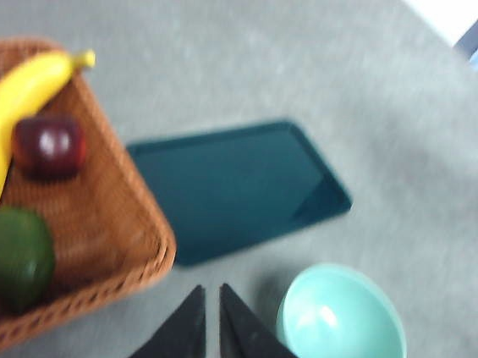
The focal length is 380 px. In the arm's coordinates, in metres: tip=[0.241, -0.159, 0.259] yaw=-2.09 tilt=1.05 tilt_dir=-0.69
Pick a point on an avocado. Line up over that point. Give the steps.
Avocado: pixel (13, 255)
Spot straight below the gripper: below the image
Offset right in the image ≈ -0.105 m
Offset up in the image ≈ 0.092 m
Image right, in the arm's axes = (cos(yaw), sin(yaw)) = (cos(-2.09), sin(-2.09)) = (-0.496, -0.868)
Image up, in the arm's axes = (-sin(yaw), cos(yaw)) = (0.868, -0.496)
Move = offset right · image right + offset up · image up = -0.105 · (-0.496, -0.868) + 0.092 · (0.868, -0.496) = (0.132, 0.046) m
Target = tip + move = (0.241, -0.159) + (0.132, 0.046) = (0.373, -0.113) m
Distance to move = √(0.132² + 0.046²) = 0.140 m
Lined up to begin with (within 0.02 m)? 0.140 ≥ 0.02, so no
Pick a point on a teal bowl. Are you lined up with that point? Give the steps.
Teal bowl: pixel (343, 331)
Spot straight below the gripper: below the image
Offset right in the image ≈ 0.195 m
Offset up in the image ≈ 0.084 m
Image right, in the arm's axes = (cos(yaw), sin(yaw)) = (cos(-2.09), sin(-2.09)) = (-0.496, -0.868)
Image up, in the arm's axes = (-sin(yaw), cos(yaw)) = (0.868, -0.496)
Move = offset right · image right + offset up · image up = 0.195 · (-0.496, -0.868) + 0.084 · (0.868, -0.496) = (-0.024, -0.211) m
Target = tip + move = (0.241, -0.159) + (-0.024, -0.211) = (0.217, -0.370) m
Distance to move = √((-0.024)² + (-0.211)²) = 0.212 m
Lined up (within 0.02 m)? 0.212 ≥ 0.02, so no
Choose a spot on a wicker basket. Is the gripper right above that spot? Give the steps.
Wicker basket: pixel (127, 212)
Spot straight below the gripper: below the image
Offset right in the image ≈ -0.030 m
Offset up in the image ≈ 0.156 m
Image right, in the arm's axes = (cos(yaw), sin(yaw)) = (cos(-2.09), sin(-2.09)) = (-0.496, -0.868)
Image up, in the arm's axes = (-sin(yaw), cos(yaw)) = (0.868, -0.496)
Move = offset right · image right + offset up · image up = -0.030 · (-0.496, -0.868) + 0.156 · (0.868, -0.496) = (0.150, -0.051) m
Target = tip + move = (0.241, -0.159) + (0.150, -0.051) = (0.391, -0.210) m
Distance to move = √(0.150² + (-0.051)²) = 0.158 m
Lined up (within 0.02 m)? 0.158 ≥ 0.02, so no
